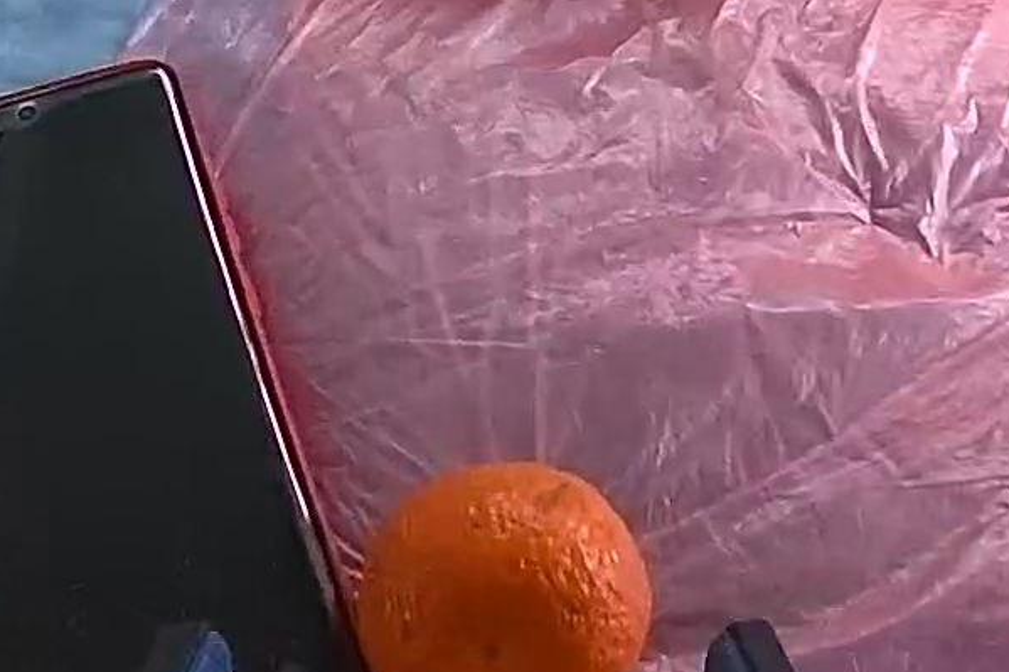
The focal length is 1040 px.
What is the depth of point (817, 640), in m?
0.168
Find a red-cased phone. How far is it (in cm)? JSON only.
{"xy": [101, 406], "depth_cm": 18.3}
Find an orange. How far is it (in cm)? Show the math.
Position in the image: (506, 600)
Endpoints: (354, 602), (654, 602)
Size in the image = 654 - 354 = 300 px
Physical size: about 4.6 cm
Depth = focal length * physical size / size in the image = 1040 * 4.6 / 300 = 15.9 cm
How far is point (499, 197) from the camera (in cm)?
21.5
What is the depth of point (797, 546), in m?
0.177
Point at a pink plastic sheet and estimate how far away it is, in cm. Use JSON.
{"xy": [792, 288], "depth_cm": 20.6}
